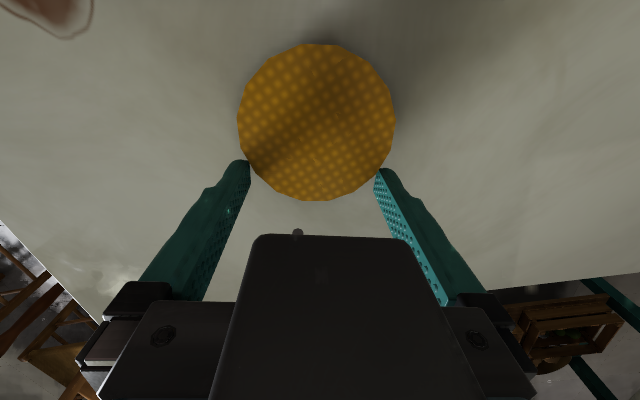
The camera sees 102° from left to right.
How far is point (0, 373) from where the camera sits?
205.8 cm

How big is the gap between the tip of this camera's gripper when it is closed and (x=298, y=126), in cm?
3.5

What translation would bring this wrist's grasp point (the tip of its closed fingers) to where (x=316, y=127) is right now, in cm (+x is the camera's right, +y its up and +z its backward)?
(0.2, 2.5, 2.2)

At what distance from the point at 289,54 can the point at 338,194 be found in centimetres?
8.4

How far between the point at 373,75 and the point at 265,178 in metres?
0.084

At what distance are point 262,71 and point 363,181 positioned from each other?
0.085 meters

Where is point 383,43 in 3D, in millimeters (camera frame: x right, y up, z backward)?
(42, 104, -173)

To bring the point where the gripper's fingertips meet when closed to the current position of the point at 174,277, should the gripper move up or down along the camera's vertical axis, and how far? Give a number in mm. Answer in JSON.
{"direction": "down", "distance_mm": 39}

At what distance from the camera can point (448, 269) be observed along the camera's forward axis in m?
0.090

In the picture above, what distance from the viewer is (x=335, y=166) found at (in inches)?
6.26

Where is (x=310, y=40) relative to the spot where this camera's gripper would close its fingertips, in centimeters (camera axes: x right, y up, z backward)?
(-0.2, 8.9, -0.3)

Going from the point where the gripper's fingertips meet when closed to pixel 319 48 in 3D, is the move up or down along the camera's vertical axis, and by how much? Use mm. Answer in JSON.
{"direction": "up", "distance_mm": 58}

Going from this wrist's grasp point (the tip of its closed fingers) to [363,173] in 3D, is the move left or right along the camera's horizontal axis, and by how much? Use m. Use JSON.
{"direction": "right", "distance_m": 0.031}

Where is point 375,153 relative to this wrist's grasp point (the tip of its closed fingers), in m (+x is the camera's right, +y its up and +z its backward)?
(0.037, 0.012, 0.012)

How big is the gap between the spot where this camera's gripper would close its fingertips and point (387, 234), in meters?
0.123

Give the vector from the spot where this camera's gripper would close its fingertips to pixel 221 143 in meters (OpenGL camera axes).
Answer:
(-0.073, 0.029, -0.036)

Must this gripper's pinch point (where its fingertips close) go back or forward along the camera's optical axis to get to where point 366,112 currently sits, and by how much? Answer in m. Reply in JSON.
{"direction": "back", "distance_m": 0.025}

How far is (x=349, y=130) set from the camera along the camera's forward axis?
0.148 meters

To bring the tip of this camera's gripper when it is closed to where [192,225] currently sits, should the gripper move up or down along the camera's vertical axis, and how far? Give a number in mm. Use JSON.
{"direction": "down", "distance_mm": 25}

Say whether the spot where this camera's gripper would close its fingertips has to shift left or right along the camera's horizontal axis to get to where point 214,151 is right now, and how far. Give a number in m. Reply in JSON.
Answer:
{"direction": "left", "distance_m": 0.080}
